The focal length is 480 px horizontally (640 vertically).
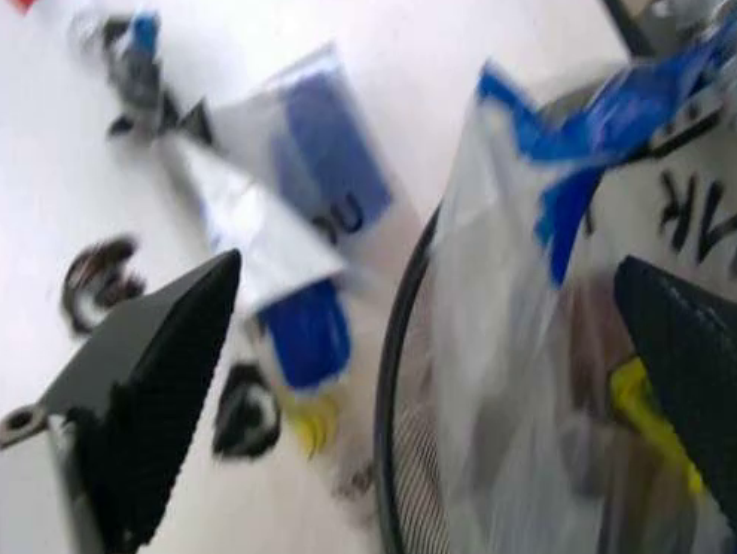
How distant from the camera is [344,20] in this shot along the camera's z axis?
0.480m

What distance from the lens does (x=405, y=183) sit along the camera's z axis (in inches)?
19.45

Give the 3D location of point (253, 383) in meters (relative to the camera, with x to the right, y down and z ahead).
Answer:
(-0.097, 0.069, 0.422)

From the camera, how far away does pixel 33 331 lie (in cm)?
36.5

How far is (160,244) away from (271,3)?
0.195 metres

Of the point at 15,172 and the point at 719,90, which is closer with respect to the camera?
the point at 719,90

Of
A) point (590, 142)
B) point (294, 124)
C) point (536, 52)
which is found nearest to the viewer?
point (590, 142)

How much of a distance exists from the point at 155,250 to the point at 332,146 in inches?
6.23

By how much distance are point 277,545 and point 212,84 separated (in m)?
0.306

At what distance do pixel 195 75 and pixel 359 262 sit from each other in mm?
188

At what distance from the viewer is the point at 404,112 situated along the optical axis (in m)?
0.499

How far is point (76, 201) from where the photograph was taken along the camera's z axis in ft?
1.248

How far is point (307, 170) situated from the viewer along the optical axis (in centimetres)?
42.6

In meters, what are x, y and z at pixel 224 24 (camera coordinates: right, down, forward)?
(-0.127, -0.168, 0.433)

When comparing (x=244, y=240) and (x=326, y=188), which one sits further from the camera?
(x=326, y=188)

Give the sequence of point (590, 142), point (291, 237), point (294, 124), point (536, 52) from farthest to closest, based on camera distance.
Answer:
point (536, 52) → point (294, 124) → point (291, 237) → point (590, 142)

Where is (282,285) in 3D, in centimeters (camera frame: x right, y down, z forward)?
(-5.8, 0.5, 33.4)

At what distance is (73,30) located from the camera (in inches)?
15.19

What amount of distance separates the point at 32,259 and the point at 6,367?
6.0 cm

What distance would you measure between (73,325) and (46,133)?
11.2 centimetres

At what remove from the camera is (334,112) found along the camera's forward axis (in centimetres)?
39.6

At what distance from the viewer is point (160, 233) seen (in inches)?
15.82

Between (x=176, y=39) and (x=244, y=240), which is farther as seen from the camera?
(x=176, y=39)
